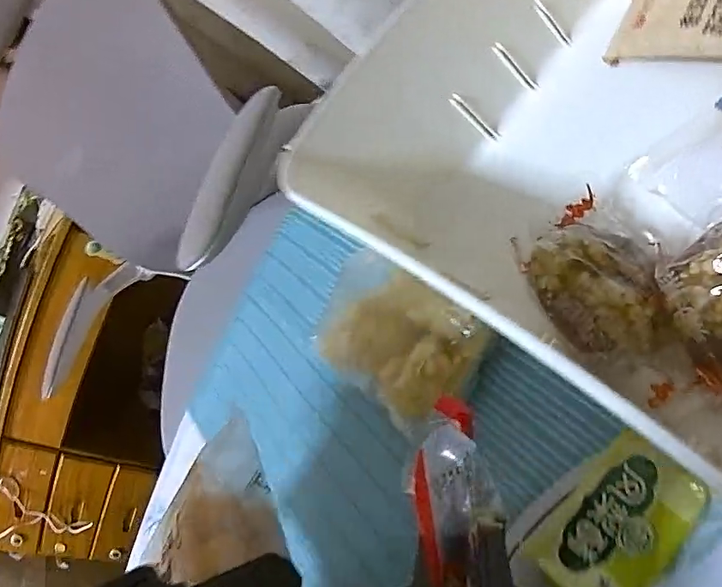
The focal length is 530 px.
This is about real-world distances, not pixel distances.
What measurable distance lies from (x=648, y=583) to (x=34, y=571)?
1.525 m

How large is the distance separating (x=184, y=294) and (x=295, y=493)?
29.33 inches

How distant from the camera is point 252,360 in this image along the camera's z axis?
14.02 inches

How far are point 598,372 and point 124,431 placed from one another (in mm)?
1394

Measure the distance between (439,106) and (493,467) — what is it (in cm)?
17.5

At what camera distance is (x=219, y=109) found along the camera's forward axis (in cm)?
63.1

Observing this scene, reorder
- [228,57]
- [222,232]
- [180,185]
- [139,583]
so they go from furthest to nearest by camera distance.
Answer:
[180,185] > [228,57] > [222,232] > [139,583]

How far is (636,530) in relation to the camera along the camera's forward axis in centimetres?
13.5

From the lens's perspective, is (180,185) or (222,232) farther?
(180,185)

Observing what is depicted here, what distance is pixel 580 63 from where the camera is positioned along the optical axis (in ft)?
0.828

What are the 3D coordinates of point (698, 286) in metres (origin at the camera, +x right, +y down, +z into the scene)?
(0.104, -0.007, 0.141)

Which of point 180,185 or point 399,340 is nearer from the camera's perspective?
point 399,340

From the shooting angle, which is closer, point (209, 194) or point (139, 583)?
point (139, 583)

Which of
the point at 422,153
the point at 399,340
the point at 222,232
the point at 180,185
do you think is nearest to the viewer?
the point at 399,340

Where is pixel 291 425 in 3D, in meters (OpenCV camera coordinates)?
(-0.042, 0.076, 0.302)

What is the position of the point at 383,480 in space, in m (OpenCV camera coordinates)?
(0.010, 0.087, 0.237)

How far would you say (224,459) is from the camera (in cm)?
17.7

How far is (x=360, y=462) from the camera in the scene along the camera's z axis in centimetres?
25.2

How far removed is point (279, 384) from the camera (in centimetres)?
32.3

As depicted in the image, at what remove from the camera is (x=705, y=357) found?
0.462ft

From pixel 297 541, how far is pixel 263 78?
0.588m

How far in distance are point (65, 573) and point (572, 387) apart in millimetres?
1497

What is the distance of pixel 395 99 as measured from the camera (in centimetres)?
24.2
